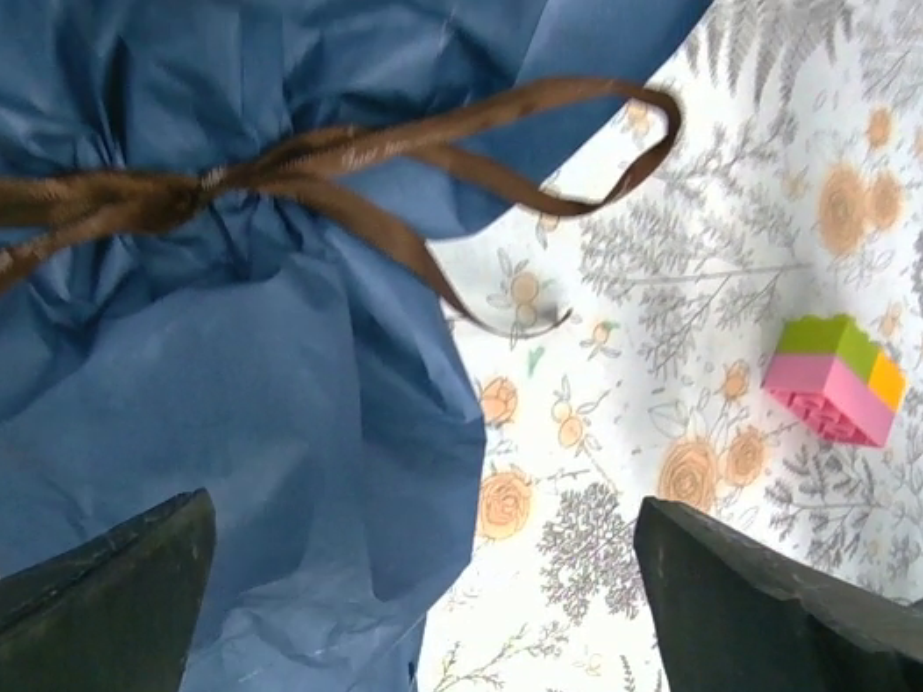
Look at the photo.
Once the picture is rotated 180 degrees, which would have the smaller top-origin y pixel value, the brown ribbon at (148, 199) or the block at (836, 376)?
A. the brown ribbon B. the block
B

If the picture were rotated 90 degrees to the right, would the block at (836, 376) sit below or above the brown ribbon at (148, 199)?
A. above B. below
B

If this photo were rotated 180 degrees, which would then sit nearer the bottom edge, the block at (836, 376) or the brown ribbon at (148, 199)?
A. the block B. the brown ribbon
B

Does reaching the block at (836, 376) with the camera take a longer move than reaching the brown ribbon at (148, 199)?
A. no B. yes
B

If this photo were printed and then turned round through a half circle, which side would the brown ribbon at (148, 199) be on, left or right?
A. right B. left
A

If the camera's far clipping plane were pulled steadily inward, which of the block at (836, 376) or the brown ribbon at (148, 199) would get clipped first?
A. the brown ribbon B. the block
B

